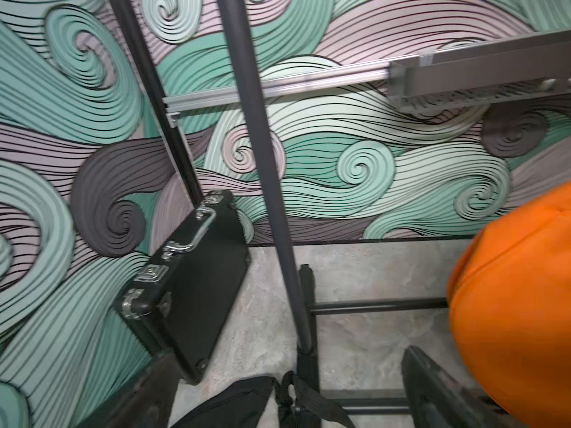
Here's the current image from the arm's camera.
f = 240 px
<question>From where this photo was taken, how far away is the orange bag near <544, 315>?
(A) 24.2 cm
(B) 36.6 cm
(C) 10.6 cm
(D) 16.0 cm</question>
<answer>(A)</answer>
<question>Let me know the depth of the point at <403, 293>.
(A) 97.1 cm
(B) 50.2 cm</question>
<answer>(B)</answer>
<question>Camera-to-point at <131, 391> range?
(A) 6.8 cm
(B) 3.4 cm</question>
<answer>(A)</answer>
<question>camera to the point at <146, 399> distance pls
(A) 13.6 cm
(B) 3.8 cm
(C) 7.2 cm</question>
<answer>(C)</answer>
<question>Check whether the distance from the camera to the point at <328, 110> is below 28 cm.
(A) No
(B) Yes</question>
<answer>(A)</answer>
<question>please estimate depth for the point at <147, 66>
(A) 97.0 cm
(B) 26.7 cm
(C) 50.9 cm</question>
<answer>(C)</answer>
